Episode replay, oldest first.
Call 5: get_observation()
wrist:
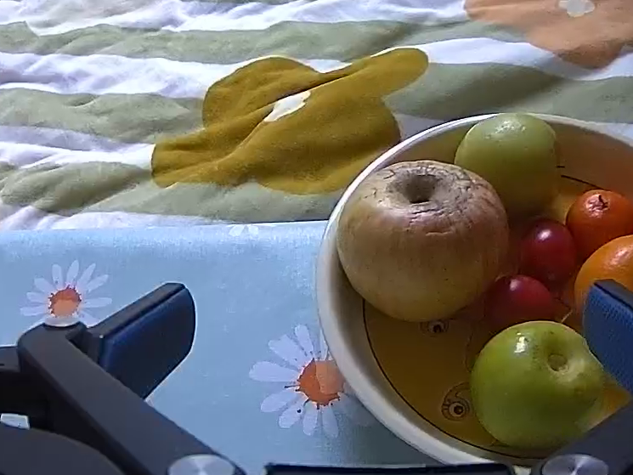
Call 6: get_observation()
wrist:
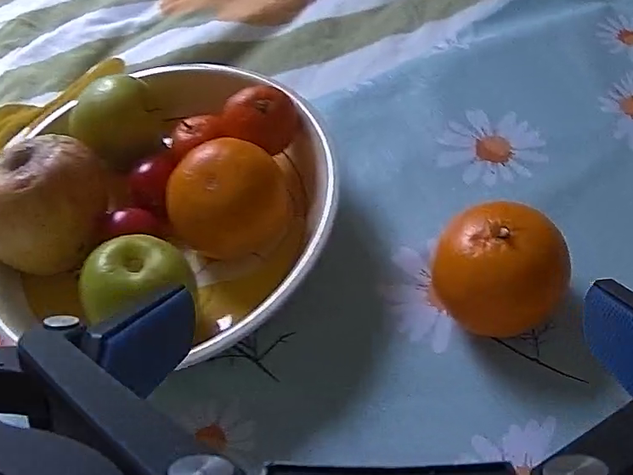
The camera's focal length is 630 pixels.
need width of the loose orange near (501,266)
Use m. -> 0.06
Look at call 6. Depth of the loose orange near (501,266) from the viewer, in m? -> 0.25
